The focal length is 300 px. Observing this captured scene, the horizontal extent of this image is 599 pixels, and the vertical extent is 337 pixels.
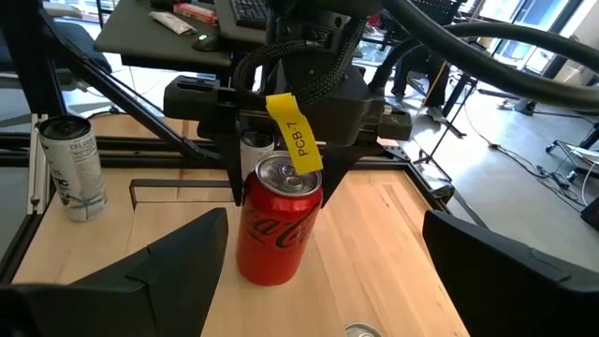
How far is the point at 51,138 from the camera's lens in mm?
372

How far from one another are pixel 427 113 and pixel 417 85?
41.9cm

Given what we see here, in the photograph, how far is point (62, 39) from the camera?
41.8 cm

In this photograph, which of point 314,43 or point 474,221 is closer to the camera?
point 314,43

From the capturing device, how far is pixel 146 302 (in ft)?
0.193

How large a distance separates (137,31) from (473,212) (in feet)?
7.533

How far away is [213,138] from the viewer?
0.692 ft

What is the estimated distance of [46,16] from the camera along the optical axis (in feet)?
1.321

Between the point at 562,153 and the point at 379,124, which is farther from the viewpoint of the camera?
the point at 562,153

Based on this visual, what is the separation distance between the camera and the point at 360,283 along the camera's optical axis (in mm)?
494

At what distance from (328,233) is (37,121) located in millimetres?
505

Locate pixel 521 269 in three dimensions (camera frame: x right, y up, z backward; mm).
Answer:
(47, -22, -66)

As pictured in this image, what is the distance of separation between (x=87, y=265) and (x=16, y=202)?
17.1 cm

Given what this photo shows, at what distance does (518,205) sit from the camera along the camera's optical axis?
96.08 inches

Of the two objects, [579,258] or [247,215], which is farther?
[579,258]

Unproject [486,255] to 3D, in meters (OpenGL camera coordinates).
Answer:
(0.046, -0.022, -0.076)

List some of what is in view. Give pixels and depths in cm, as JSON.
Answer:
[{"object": "can", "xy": [273, 235], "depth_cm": 24.5}]

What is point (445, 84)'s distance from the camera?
3.266 metres
